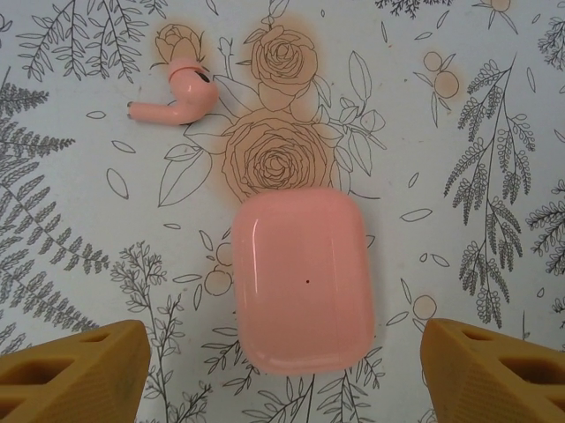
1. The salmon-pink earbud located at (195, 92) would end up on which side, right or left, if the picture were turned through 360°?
left
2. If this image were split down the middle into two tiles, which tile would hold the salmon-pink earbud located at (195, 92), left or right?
left
